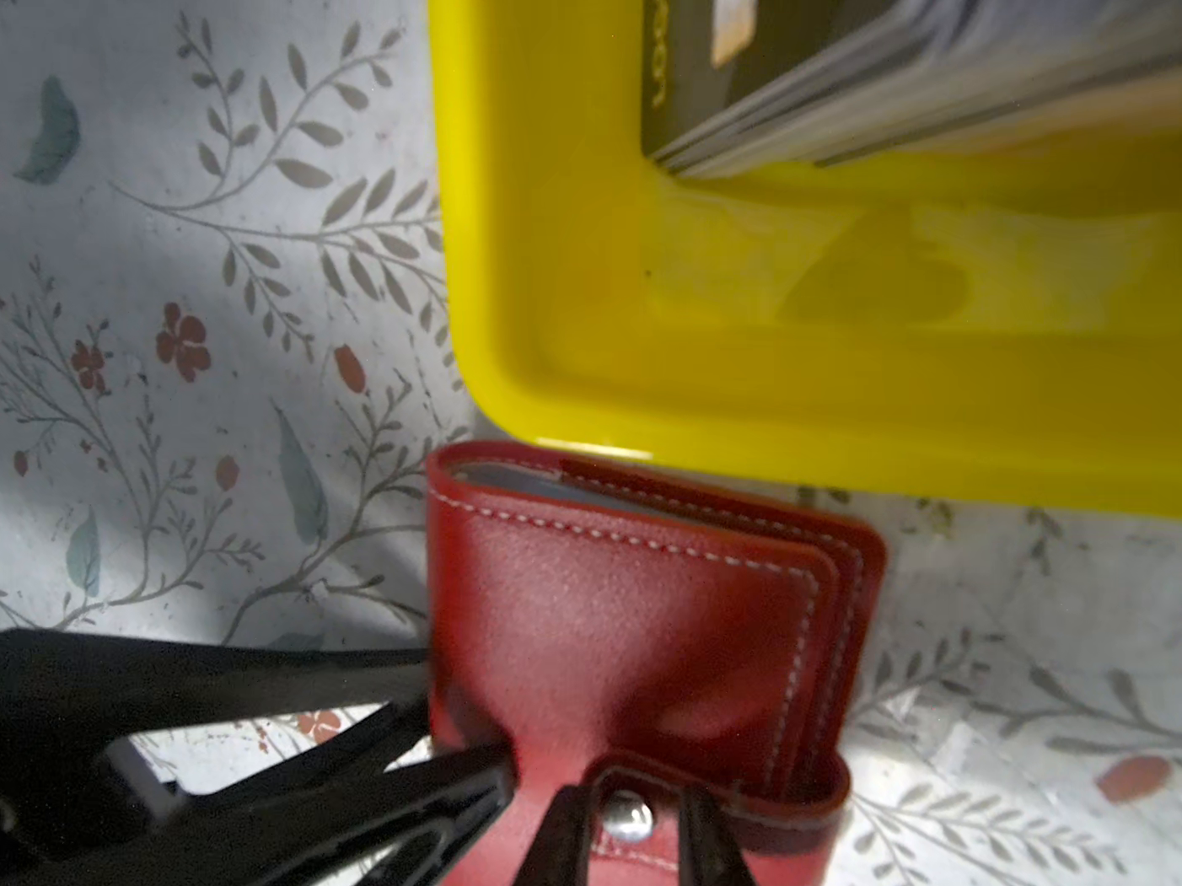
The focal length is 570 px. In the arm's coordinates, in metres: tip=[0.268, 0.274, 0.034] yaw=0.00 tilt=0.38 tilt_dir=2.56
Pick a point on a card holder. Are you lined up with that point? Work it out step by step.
Card holder: at (626, 630)
Spot straight below the gripper: (645, 820)
Gap right in the picture ≈ -0.004 m
Gap up in the picture ≈ 0.032 m
Picture right, in the arm's axes = (cos(yaw), sin(yaw)) = (cos(0.00), sin(0.00)) = (1.000, 0.000)
Picture up, in the arm's axes = (-sin(yaw), cos(yaw)) = (0.000, 1.000)
Move = gap right * picture right + gap up * picture up = -0.004 * (1.000, 0.000) + 0.032 * (0.000, 1.000) = (-0.004, 0.032) m
Goal = tip + move = (0.268, 0.274) + (-0.004, 0.032) = (0.264, 0.306) m
Length of the move = sqrt((-0.004)^2 + 0.032^2) = 0.032 m
Lined up (within 0.02 m)? 0.032 >= 0.02, so no
